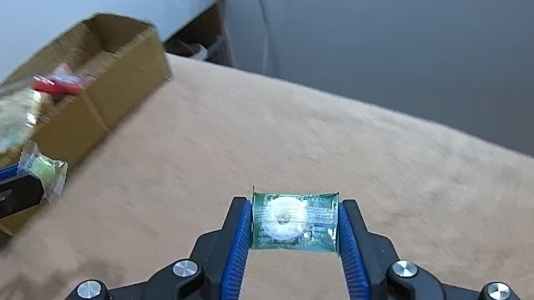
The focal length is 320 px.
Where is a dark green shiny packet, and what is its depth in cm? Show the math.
Pixel: (293, 223)
Endpoints: (293, 250), (295, 193)
Span in the image = sqrt((295 - 293)**2 + (250 - 193)**2) = 57 px
Actual span ~ 2.2 cm
Depth = focal length * actual span / span in the image = 320 * 2.2 / 57 = 12.4 cm
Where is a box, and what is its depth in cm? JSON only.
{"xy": [120, 69], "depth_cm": 26.7}
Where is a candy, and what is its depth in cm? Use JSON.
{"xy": [43, 170], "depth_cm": 13.7}
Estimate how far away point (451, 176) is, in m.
0.22
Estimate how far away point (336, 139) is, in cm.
25.9
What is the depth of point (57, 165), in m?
0.14
